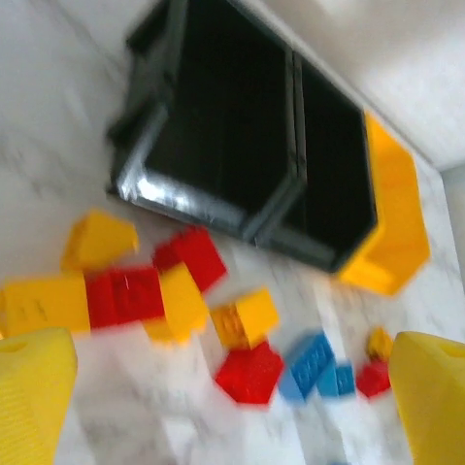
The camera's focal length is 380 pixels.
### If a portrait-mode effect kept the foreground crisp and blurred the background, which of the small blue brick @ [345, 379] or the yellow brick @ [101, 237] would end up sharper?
The yellow brick

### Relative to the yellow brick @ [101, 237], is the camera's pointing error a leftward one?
No

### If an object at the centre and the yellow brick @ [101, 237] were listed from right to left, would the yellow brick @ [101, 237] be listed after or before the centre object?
After

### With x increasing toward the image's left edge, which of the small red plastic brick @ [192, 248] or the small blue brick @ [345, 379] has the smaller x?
The small blue brick

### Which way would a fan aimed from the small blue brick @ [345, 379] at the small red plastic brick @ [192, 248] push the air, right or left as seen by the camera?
Left

